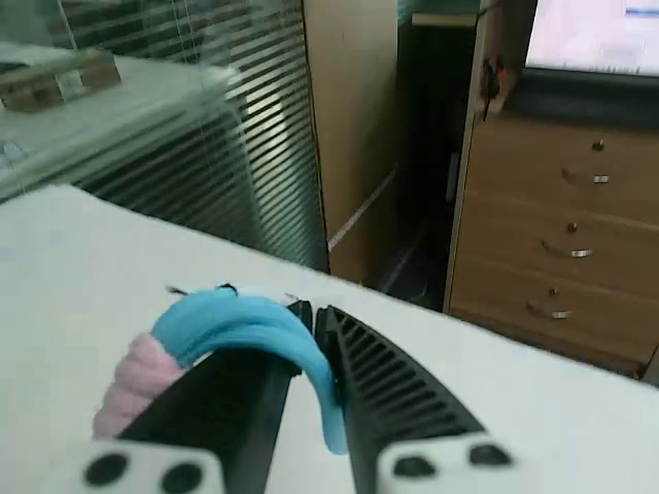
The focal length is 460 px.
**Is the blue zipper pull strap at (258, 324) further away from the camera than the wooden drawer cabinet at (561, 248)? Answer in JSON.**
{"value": false}

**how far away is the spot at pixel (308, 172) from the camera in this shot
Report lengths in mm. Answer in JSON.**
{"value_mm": 1224}

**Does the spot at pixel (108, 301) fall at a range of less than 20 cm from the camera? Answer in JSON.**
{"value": false}

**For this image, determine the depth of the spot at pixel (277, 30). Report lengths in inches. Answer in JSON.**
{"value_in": 38.8}

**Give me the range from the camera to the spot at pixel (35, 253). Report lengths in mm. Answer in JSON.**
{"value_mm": 504}

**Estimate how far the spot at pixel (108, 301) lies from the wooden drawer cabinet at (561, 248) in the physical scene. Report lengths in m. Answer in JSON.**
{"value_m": 1.091}

